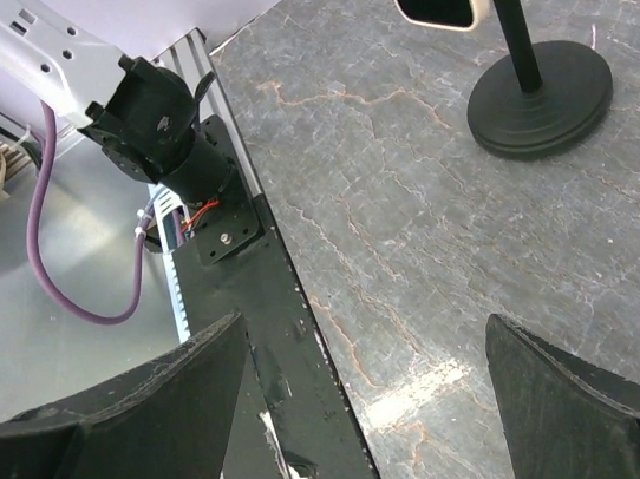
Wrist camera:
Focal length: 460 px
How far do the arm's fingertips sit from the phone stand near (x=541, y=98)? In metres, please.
0.295
